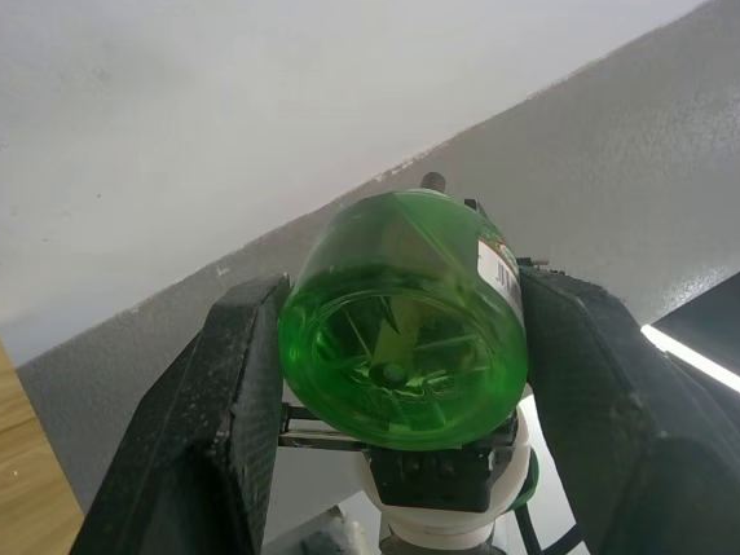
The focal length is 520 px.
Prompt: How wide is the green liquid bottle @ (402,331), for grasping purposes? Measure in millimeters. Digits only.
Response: 40

